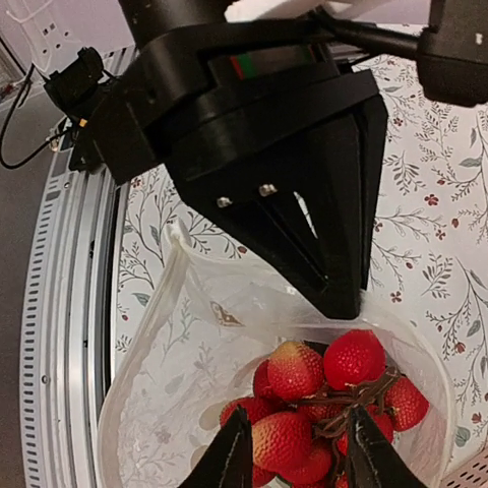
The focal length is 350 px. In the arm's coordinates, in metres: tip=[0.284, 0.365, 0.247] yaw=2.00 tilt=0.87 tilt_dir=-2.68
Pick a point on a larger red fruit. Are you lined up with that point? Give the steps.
Larger red fruit: pixel (354, 360)
Spot straight below the gripper: (306, 406)
Offset right in the picture: about 0.027 m
Offset up in the picture: about 0.024 m
Picture right, in the arm's axes = (cos(yaw), sin(yaw)) = (cos(2.00), sin(2.00)) = (-0.416, 0.909)
Picture up, in the arm's axes = (-sin(yaw), cos(yaw)) = (-0.909, -0.416)
Move = offset right * picture right + offset up * picture up = 0.027 * (-0.416, 0.909) + 0.024 * (-0.909, -0.416) = (-0.033, 0.015) m
New position = tip + move = (0.284, 0.365) + (-0.033, 0.015) = (0.251, 0.380) m
Distance to move = sqrt((-0.033)^2 + 0.015^2) = 0.036 m
Lined up (within 0.02 m)? 0.036 >= 0.02, so no
